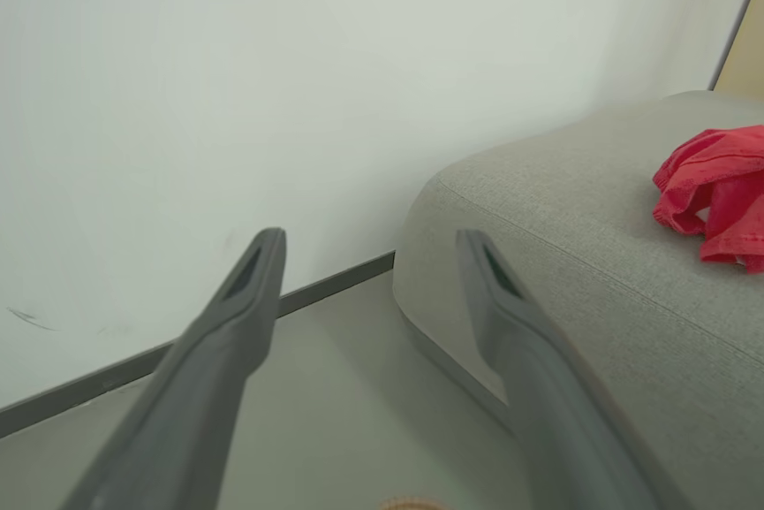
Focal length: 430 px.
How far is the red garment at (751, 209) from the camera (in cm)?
41.8
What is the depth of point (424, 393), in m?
0.699
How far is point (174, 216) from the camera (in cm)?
61.1
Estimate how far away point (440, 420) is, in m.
0.658
